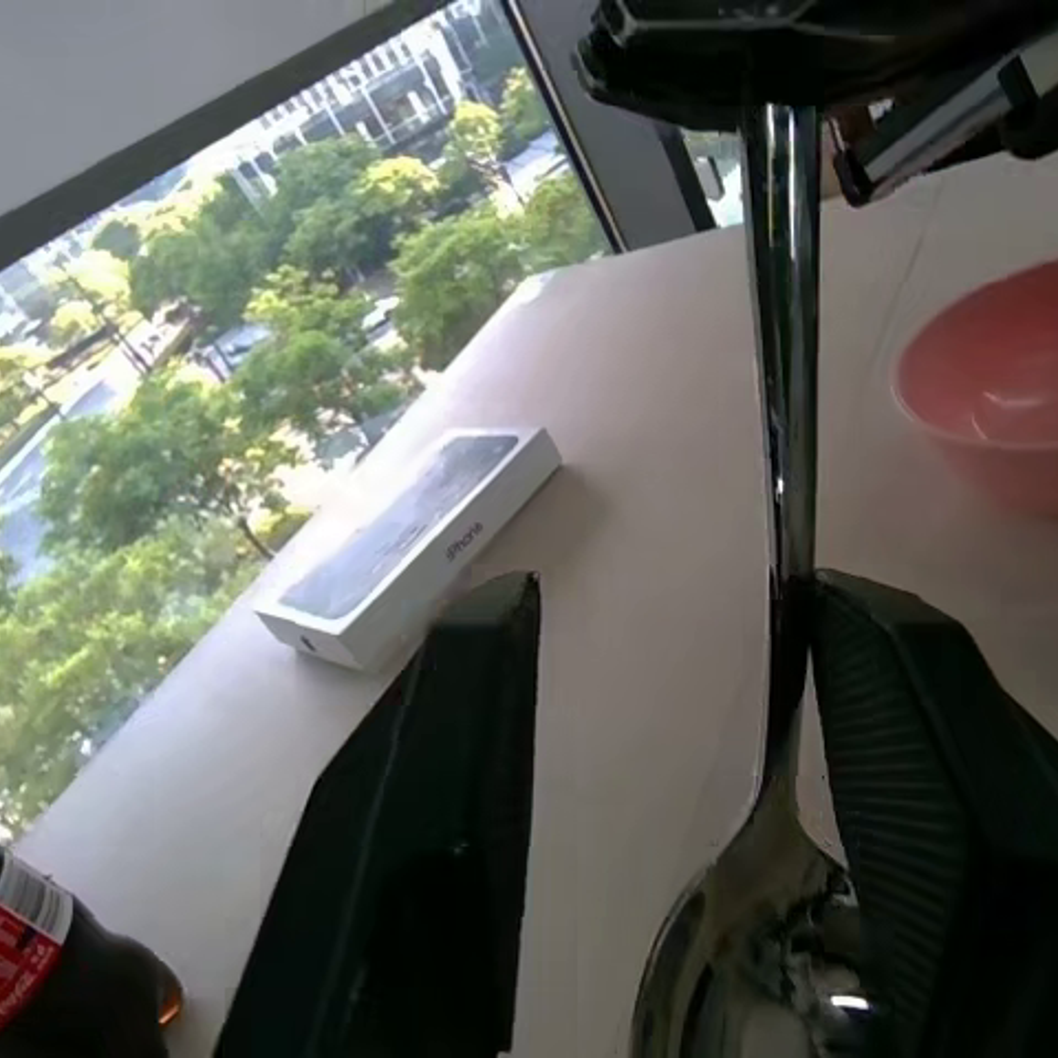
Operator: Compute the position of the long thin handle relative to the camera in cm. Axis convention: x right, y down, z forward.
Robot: (1.8, -3.9, 8.8)
